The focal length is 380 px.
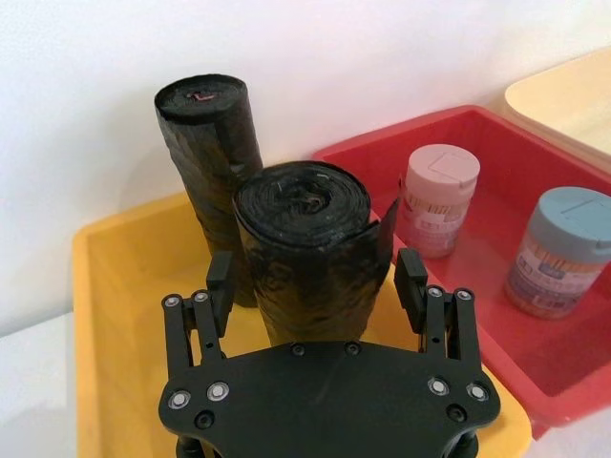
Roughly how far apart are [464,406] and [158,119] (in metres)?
0.18

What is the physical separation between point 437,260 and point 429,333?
0.630 ft

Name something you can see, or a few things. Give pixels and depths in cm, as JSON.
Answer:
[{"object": "garbage bag", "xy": [305, 219], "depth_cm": 12.0}, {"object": "slimmer black roll", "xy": [205, 143], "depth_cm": 18.2}]

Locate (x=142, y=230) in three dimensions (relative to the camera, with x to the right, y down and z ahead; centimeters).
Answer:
(-12.5, 0.0, 29.0)

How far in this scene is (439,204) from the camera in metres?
0.28

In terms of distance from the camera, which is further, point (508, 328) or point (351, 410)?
point (508, 328)

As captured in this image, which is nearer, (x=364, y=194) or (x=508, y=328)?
(x=364, y=194)

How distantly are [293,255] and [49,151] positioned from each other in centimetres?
20.9

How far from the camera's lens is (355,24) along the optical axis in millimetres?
273

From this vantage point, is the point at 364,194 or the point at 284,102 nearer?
the point at 364,194

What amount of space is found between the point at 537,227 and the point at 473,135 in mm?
163

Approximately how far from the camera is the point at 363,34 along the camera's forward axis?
0.919 feet

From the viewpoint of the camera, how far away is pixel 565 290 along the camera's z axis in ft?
0.80

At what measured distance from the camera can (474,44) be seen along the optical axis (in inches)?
13.47

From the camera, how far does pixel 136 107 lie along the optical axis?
0.24 meters

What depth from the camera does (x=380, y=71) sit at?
306 millimetres

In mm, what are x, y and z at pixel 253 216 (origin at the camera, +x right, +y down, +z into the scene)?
(-17, -5, 124)

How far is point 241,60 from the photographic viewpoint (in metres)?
0.25
